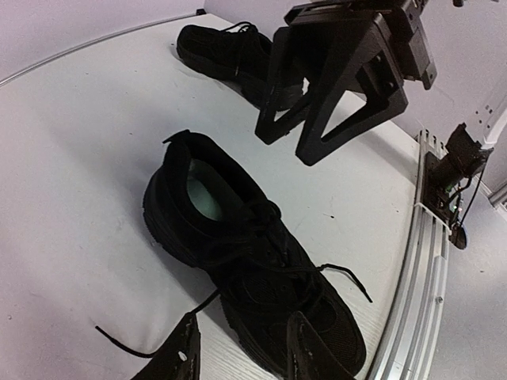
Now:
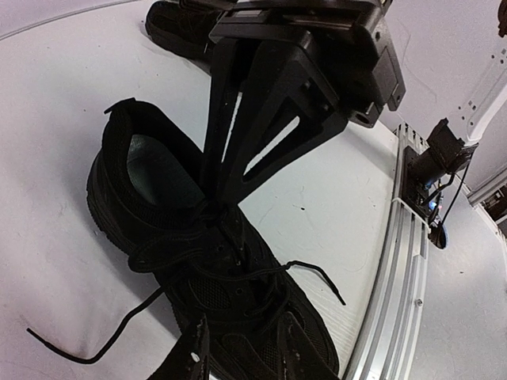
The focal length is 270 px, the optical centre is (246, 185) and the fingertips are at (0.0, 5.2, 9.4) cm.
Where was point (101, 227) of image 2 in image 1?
[158, 239]
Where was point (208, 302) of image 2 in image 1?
[258, 298]
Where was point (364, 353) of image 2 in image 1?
[389, 346]
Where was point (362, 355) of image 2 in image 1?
[387, 347]
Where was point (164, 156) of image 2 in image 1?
[214, 178]
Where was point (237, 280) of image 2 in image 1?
[282, 279]
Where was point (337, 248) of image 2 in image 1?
[363, 251]
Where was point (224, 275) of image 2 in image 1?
[272, 275]
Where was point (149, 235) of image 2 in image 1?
[206, 242]
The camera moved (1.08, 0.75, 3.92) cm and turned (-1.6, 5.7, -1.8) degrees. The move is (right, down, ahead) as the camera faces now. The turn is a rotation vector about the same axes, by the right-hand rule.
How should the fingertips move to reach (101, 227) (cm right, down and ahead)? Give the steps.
Same point in image 1: (158, 239)
Lens distortion: too large to triangulate
Depth ≈ 21.3 cm
Right of the camera ≈ -12.8 cm
Down from the camera ≈ 3.7 cm
From the fingertips = (right, down, depth) - fingertips = (-12.8, 3.7, 21.3) - (0.0, 5.2, 9.4) = (-12.8, -1.5, 11.9) cm
Would closing now pinch that exact spot? no
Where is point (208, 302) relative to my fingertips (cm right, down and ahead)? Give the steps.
Same point in image 1: (258, 298)
Lens distortion: too large to triangulate
Depth ≈ 15.6 cm
Right of the camera ≈ -2.4 cm
Down from the camera ≈ 7.3 cm
From the fingertips = (right, down, depth) - fingertips = (-2.4, 7.3, 15.6) - (0.0, 5.2, 9.4) = (-2.4, 2.1, 6.2) cm
Would closing now pinch that exact spot? no
